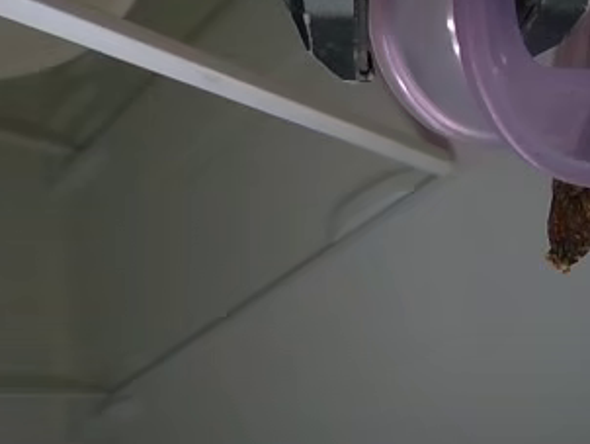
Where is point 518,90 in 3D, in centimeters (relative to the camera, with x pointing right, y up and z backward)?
(2.9, 1.7, -9.6)

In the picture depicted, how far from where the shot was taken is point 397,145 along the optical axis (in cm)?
23.2

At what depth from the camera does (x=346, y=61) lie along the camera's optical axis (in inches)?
3.50

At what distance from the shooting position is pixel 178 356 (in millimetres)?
360

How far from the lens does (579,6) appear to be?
0.262ft

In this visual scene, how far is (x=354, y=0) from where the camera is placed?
81 millimetres

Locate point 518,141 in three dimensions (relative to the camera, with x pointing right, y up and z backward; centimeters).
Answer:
(3.0, 1.1, -9.9)

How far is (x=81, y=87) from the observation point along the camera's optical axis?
41.5cm

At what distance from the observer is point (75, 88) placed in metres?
0.42

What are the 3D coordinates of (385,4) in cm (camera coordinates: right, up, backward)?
(1.1, 2.6, -8.9)

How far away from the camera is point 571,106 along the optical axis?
104 millimetres

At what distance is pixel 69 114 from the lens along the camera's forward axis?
429 mm
